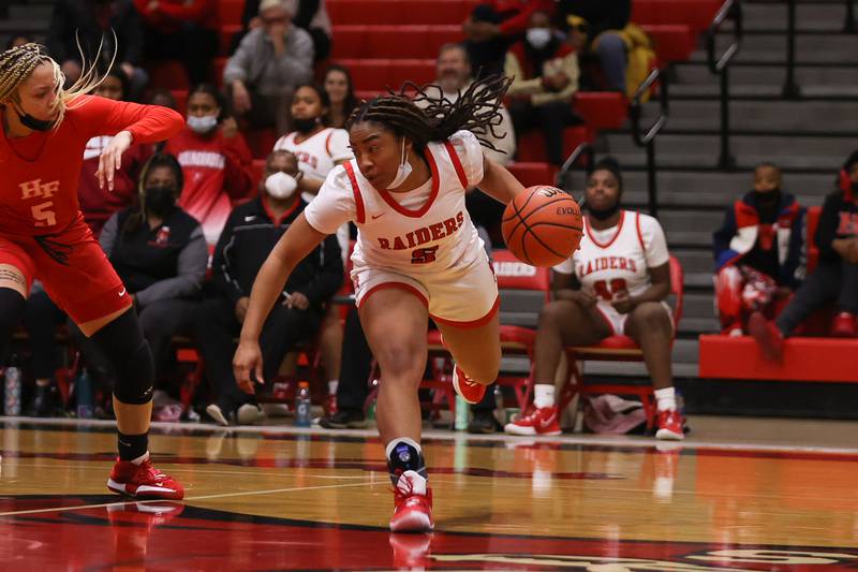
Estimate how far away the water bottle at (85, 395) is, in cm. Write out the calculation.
Edges: (83, 367), (85, 418)
True size ≈ 31.2 cm
Size in pixels = sqrt((85 - 83)^2 + (418 - 367)^2) = 51 px
Focal length ≈ 2410 px
Depth = focal length * true size / size in pixels = 2410 * 31.2 / 51 = 1474.4 cm
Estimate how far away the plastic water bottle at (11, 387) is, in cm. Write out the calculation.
Edges: (11, 358), (11, 416)
True size ≈ 35.8 cm
Size in pixels = 416 - 358 = 58 px
Depth = focal length * true size / size in pixels = 2410 * 35.8 / 58 = 1487.6 cm
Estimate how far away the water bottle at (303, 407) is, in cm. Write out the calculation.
Edges: (304, 381), (303, 427)
True size ≈ 27.0 cm
Size in pixels = sqrt((304 - 303)^2 + (427 - 381)^2) = 46 px
Depth = focal length * true size / size in pixels = 2410 * 27.0 / 46 = 1414.6 cm
